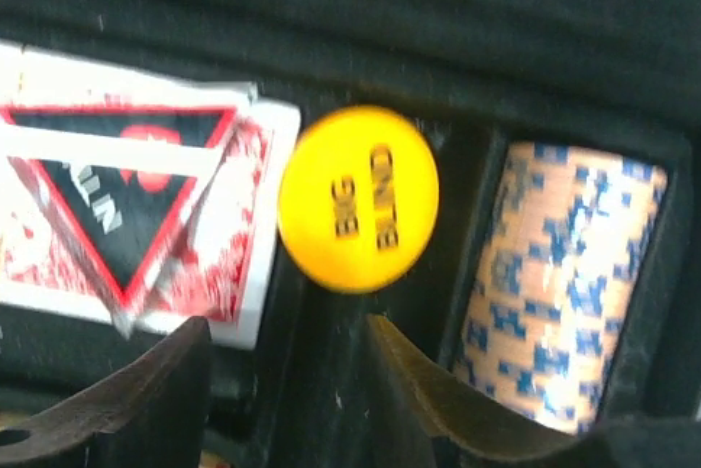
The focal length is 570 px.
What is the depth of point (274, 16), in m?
0.123
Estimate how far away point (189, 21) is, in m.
0.126
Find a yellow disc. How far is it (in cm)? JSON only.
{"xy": [358, 190], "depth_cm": 15.1}
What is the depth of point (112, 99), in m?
0.136
